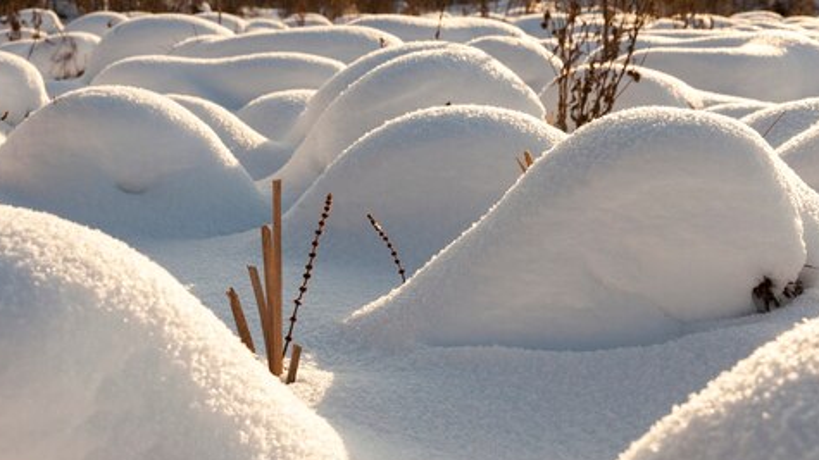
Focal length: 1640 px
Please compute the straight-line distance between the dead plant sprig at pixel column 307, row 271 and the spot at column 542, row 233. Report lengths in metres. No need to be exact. 0.3 m
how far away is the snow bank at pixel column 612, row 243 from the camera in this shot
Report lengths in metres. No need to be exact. 2.0 m
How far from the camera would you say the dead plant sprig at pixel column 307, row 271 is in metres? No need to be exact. 2.0 m
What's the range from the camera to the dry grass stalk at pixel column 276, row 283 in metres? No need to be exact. 2.0 m
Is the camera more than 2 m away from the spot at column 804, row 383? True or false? false
